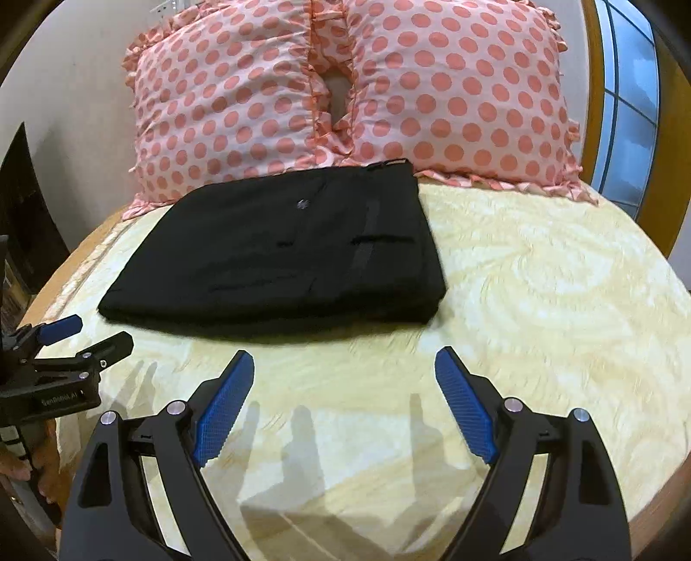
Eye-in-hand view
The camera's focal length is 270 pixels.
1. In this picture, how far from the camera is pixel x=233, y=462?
About 11.2 cm from the camera.
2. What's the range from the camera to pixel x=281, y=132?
Estimated at 36.3 cm.
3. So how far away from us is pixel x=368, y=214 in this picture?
The depth is 22.5 cm.
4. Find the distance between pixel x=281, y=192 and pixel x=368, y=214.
About 12.0 cm.
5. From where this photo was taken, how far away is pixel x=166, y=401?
13.8 cm, roughly.
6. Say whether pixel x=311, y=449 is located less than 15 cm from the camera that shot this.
yes
